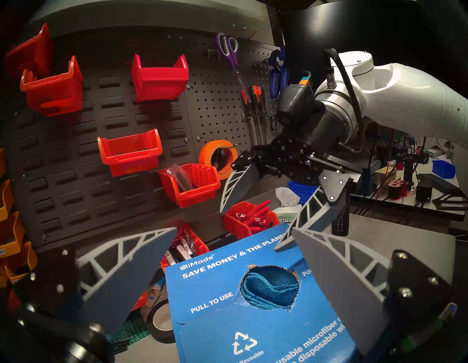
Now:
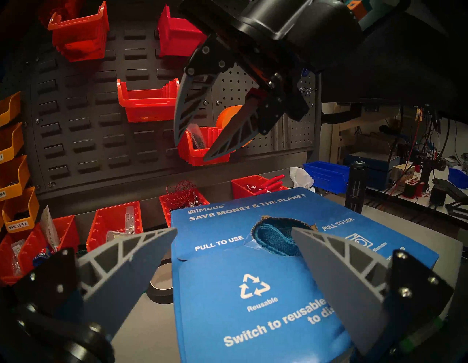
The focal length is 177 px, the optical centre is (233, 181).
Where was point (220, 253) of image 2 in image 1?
[213, 313]
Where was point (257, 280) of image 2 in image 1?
[246, 336]
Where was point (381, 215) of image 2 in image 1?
[369, 222]
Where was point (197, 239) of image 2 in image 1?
[192, 299]
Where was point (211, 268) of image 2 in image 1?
[206, 329]
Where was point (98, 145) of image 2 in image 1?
[86, 196]
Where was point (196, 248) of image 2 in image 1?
[192, 310]
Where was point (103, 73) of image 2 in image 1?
[82, 125]
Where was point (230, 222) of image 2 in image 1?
[220, 277]
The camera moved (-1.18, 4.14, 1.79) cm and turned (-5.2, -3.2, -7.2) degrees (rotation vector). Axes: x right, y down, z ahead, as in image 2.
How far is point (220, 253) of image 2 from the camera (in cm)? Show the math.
Same point in image 1: (213, 313)
Lens distortion: too large to triangulate
Depth ≈ 12.8 cm
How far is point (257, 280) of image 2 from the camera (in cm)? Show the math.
Same point in image 1: (246, 336)
Lens distortion: too large to triangulate
Depth ≈ 10.3 cm
